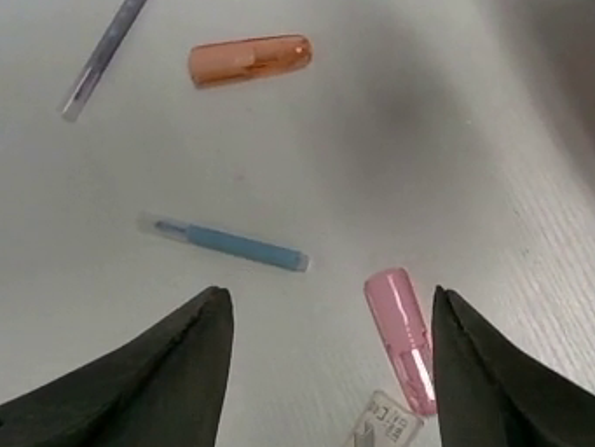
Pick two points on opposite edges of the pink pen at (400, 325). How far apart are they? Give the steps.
True span ~ 8.5 cm
Edges: (382, 273), (433, 414)
Apparent span = sqrt((433 - 382)**2 + (414 - 273)**2) = 150 px
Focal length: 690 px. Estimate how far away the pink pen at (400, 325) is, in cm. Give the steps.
Depth = focal length * true span / apparent span = 690 * 8.5 / 150 = 39.1 cm
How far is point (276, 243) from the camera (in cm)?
43.3
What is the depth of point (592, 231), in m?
0.398
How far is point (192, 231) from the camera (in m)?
0.441
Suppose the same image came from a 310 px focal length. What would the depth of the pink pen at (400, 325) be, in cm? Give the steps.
Depth = focal length * true span / apparent span = 310 * 8.5 / 150 = 17.6 cm
